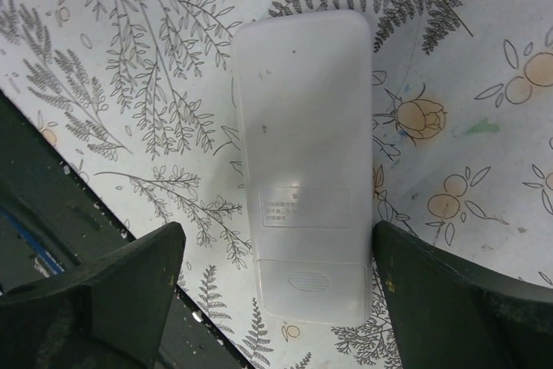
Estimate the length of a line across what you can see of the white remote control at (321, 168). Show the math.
Physical size ~ 5.2 cm
Edge pixels: (243, 169), (371, 168)
Apparent size = sqrt((371 - 243)**2 + (169 - 168)**2) = 128 px
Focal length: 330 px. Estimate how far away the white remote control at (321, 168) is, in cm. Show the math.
Depth = focal length * physical size / apparent size = 330 * 5.2 / 128 = 13.4 cm
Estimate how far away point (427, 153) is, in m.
0.138
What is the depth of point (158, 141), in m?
0.169
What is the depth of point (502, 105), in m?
0.126
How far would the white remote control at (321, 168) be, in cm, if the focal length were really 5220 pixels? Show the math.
Depth = focal length * physical size / apparent size = 5220 * 5.2 / 128 = 212.1 cm
